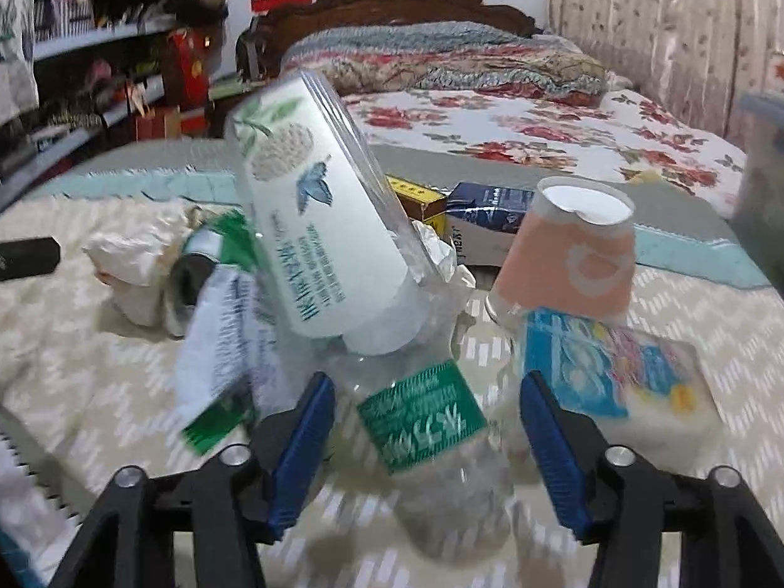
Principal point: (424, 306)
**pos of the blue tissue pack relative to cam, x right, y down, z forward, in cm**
(7.9, 3.6, 14.5)

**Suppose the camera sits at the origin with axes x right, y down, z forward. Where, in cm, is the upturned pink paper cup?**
(7.3, -1.6, 17.8)

